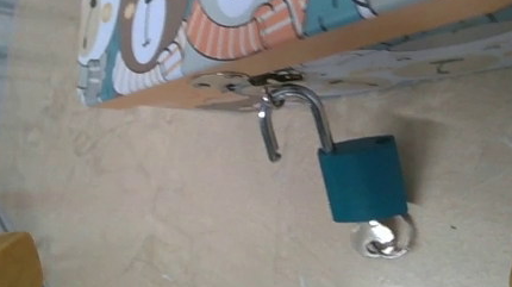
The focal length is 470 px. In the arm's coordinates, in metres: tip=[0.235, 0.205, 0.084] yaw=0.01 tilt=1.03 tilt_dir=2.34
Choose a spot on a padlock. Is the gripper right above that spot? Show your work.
Padlock: at (362, 173)
Going straight down, the gripper lands at: (455, 239)
Offset right in the picture ~ -0.017 m
Offset up in the picture ~ 0.019 m
Picture right, in the arm's axes = (cos(yaw), sin(yaw)) = (cos(0.01), sin(0.01)) = (1.000, 0.010)
Picture up, in the arm's axes = (-sin(yaw), cos(yaw)) = (-0.010, 1.000)
Move = offset right * picture right + offset up * picture up = -0.017 * (1.000, 0.010) + 0.019 * (-0.010, 1.000) = (-0.017, 0.019) m
Target = tip + move = (0.235, 0.205) + (-0.017, 0.019) = (0.218, 0.224) m
Distance to move = sqrt((-0.017)**2 + 0.019**2) = 0.025 m
Lined up (within 0.02 m)? 0.025 >= 0.02, so no
